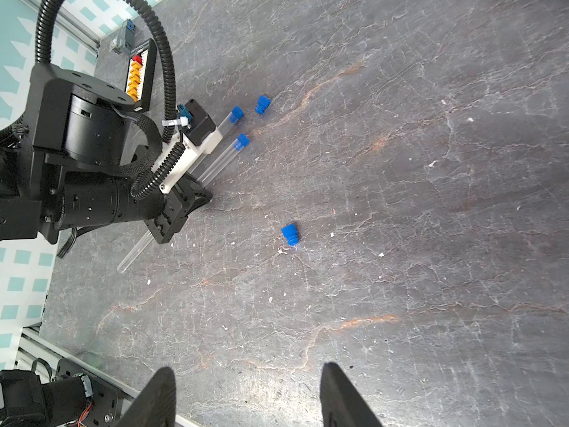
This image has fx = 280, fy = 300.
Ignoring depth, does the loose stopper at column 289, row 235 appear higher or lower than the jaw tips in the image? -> Higher
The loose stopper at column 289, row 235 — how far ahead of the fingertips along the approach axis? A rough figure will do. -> ~23cm
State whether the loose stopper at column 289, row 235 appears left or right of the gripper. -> Right
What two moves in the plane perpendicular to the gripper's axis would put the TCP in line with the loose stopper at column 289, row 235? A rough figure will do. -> Right by 5cm, down by 6cm
